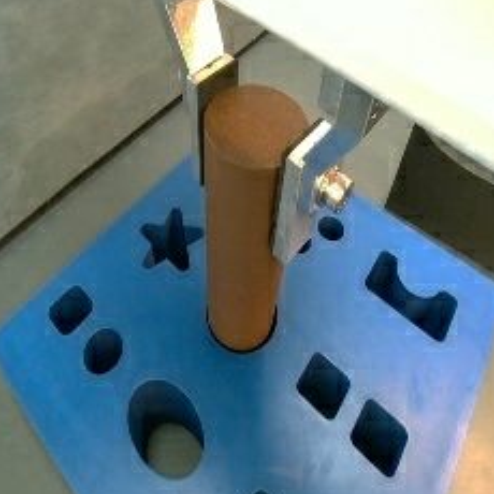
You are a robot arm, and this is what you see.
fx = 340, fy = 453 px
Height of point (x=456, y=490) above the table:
0.000 meters
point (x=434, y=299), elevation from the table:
0.046 meters
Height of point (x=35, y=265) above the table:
0.000 meters
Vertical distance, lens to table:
0.221 meters
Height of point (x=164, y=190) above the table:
0.049 meters
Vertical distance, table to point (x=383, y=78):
0.186 meters
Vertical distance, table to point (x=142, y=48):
0.048 meters
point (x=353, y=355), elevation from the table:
0.049 meters
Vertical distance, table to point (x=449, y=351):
0.049 meters
